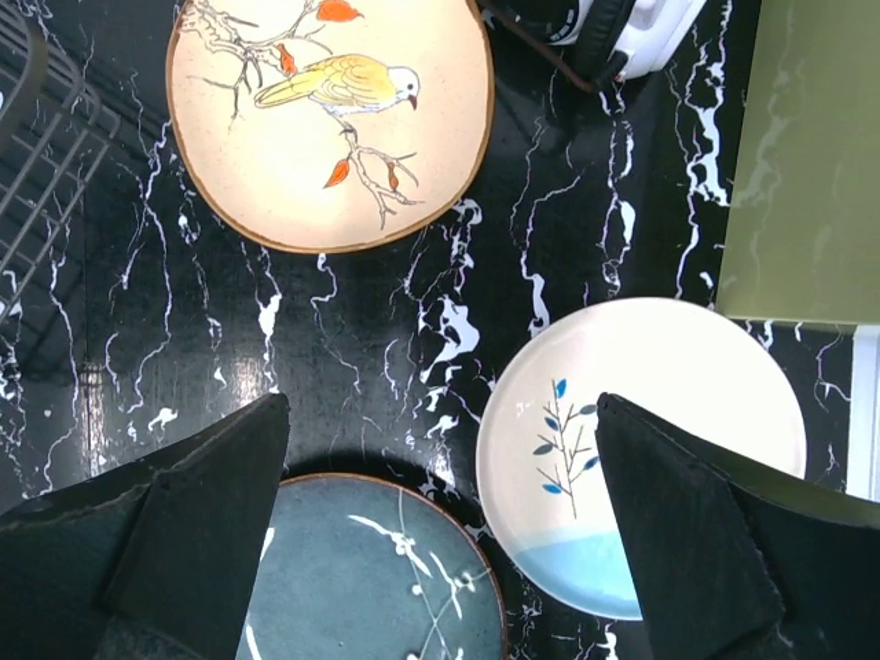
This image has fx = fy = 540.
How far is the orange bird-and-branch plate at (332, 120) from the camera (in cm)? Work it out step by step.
Physical size ≈ 19.2 cm
Opposite edges: (173, 126), (490, 126)
Apparent size = 490 − 173 = 317 px
Distance from the camera = focal length × physical size / apparent size = 540 × 19.2 / 317 = 32.7 cm
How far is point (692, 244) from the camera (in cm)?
34.8
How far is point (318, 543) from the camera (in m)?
0.356
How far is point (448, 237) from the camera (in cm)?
35.2
